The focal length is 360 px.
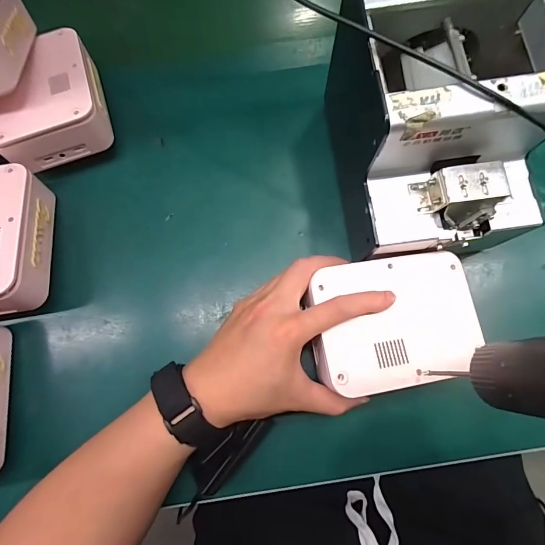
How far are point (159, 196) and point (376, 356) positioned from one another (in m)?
0.252

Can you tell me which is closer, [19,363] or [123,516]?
[123,516]

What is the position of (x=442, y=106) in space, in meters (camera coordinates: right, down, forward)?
(0.100, -0.098, 0.210)

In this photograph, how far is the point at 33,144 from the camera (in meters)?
0.320

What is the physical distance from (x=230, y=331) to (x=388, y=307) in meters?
0.120

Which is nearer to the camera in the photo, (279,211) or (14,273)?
(14,273)

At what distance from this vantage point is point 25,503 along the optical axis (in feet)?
0.854

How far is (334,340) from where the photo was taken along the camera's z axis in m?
0.269

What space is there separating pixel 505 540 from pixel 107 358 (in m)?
0.441

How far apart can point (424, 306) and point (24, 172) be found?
365 mm

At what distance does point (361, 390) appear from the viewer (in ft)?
0.865

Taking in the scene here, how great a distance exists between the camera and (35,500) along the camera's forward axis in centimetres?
25.7

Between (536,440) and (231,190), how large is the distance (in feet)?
1.095

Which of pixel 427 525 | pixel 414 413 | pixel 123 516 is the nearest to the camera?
pixel 123 516

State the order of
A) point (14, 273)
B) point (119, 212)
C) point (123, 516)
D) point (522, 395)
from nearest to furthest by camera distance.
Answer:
1. point (522, 395)
2. point (123, 516)
3. point (14, 273)
4. point (119, 212)

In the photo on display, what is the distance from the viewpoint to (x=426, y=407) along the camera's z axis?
1.030ft

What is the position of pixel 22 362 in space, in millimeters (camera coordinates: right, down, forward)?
(-231, 83, 333)

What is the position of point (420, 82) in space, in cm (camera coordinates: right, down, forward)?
(10.3, -13.2, 24.6)

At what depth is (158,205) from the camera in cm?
35.6

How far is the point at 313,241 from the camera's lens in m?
0.345

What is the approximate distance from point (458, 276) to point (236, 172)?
231mm

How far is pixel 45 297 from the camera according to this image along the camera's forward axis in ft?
1.061

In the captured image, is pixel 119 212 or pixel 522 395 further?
pixel 119 212
